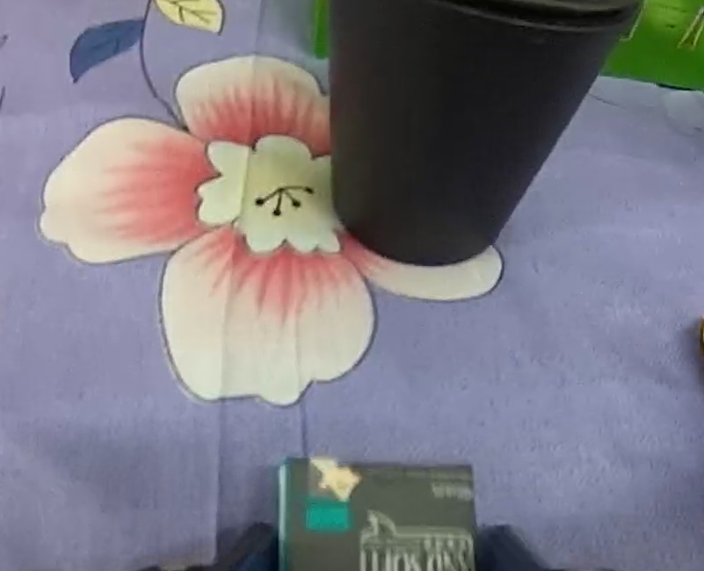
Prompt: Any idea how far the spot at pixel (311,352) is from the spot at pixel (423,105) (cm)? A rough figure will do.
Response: It's about 8 cm.

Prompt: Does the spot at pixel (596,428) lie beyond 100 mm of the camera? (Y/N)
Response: Y.

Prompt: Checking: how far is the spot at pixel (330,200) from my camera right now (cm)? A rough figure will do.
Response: That's 23 cm.

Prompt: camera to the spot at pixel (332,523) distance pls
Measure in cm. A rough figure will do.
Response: Somewhere near 13 cm.

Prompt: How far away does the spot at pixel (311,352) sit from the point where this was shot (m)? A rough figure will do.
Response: That's 0.19 m.

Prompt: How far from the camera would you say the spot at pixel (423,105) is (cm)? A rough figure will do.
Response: That's 16 cm.

